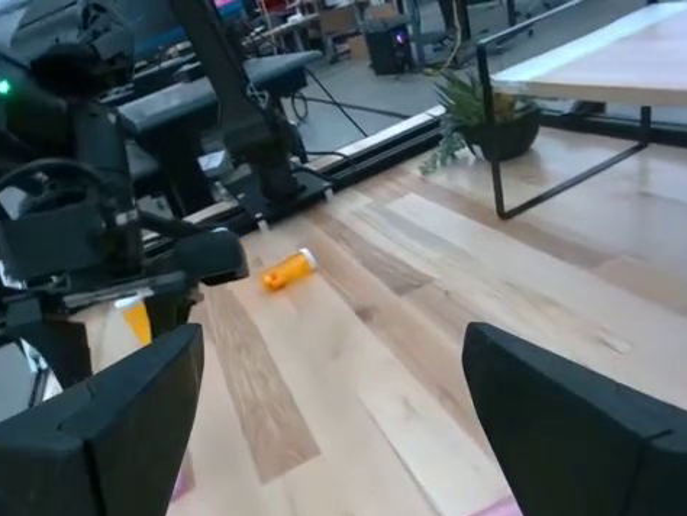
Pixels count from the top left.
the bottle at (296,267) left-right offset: Left by 0.6 centimeters
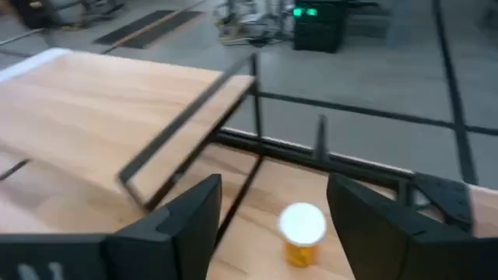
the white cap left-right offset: Right by 3.8 centimeters
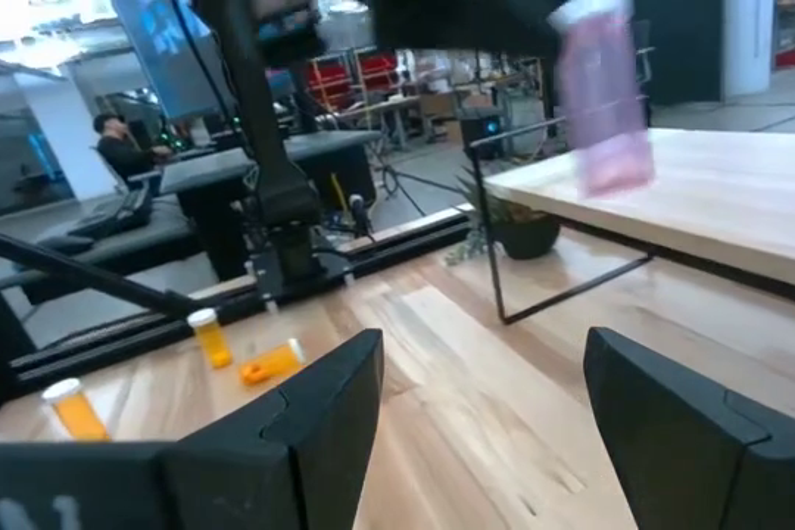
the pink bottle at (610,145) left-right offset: Right by 4.6 centimeters
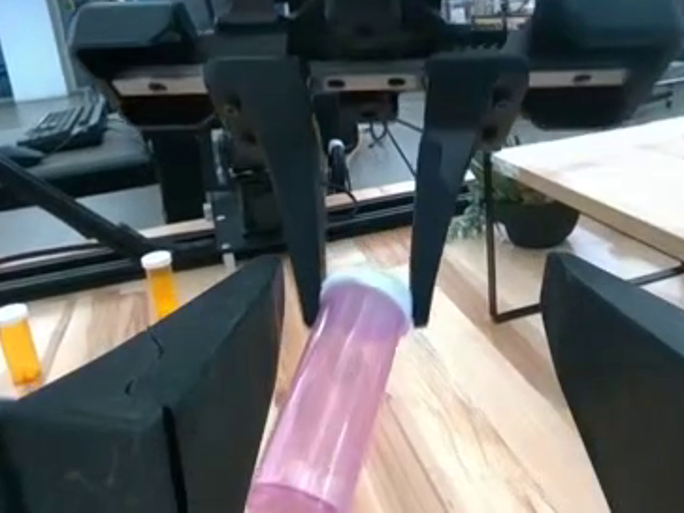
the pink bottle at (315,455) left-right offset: Left by 2.0 centimeters
